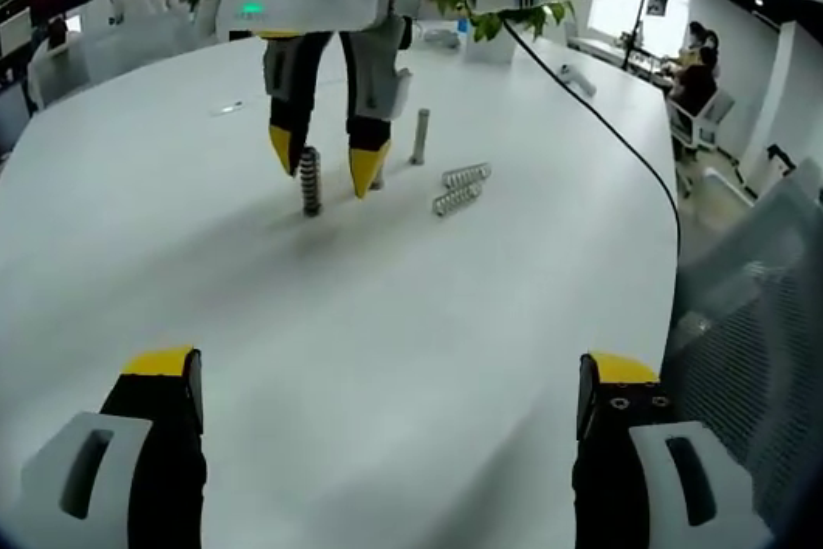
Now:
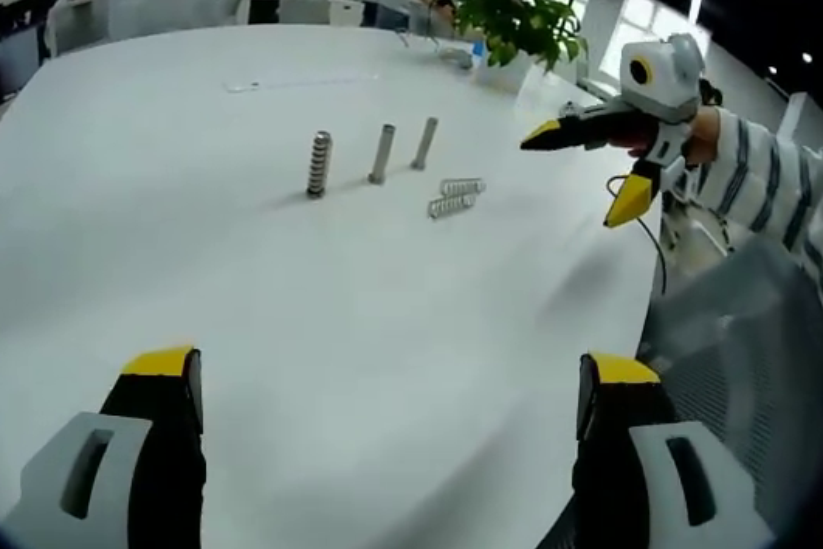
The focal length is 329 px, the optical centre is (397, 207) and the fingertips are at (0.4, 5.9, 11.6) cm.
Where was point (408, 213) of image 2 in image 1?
[412, 214]
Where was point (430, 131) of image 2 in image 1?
[423, 123]
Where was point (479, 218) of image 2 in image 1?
[488, 207]
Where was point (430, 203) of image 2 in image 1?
[434, 201]
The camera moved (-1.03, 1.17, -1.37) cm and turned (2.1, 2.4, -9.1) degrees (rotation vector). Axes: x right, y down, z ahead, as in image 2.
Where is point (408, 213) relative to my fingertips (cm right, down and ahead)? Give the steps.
In image 1: (412, 214)
Lens distortion: small
Corrected for the turn = (412, 214) rotated by (-2.1, -2.4, 9.1) degrees = (396, 227)
Disparity in y = 227 - 213 = 14 px
Pixels from centre = 227 - 207 = 20 px
Depth = (focal length * move down - pixels from centre * move ahead) / disparity = (329 * 1.17 - 20 * (-1.37)) / 14 = (384.93 - (-27.4)) / 14 = 412.33 / 14 = 29.5 cm
Right of the camera = (x - centre x) * depth / focal length = (408 - 397) * 29.5 / 329 = 1.0 cm
Down from the camera = (y - centre y) * depth / focal length = (213 - 207) * 29.5 / 329 = 0.5 cm
Offset = (right, down, depth) - fingertips = (1.0, 0.5, 29.5) - (0.4, 5.9, 11.6) = (0.6, -5.4, 17.9) cm
Between the fingers? no
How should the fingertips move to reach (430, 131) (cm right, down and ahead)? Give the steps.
In image 1: (423, 123)
Lens distortion: small
Corrected for the turn = (423, 123) rotated by (-2.1, -2.4, 9.1) degrees = (421, 140)
Disparity in x = 421 - 430 = -9 px, too small to triangulate
Depth ~ 33.2 cm
Right of the camera = (x - centre x) * depth / focal length = (430 - 397) * 33.2 / 329 = 3.3 cm
Down from the camera = (y - centre y) * depth / focal length = (131 - 207) * 33.2 / 329 = -7.7 cm
Offset = (right, down, depth) - fingertips = (3.3, -7.7, 33.2) - (0.4, 5.9, 11.6) = (2.9, -13.6, 21.6) cm
Between the fingers? no
